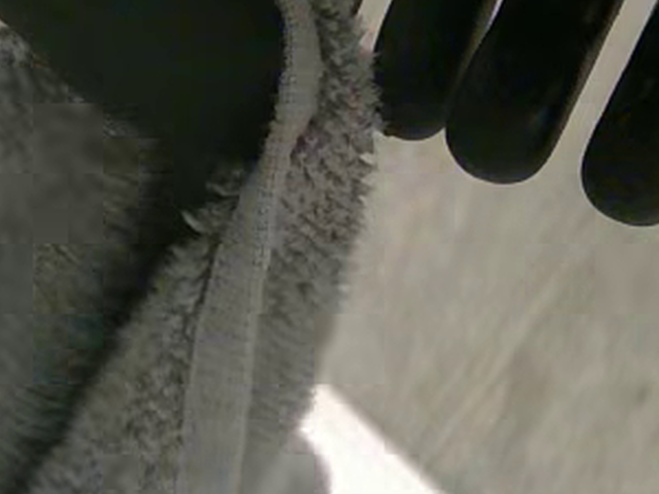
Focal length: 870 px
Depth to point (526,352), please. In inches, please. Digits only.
25
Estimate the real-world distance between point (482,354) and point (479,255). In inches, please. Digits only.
3
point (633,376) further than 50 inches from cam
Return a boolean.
false
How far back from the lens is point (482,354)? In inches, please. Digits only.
26
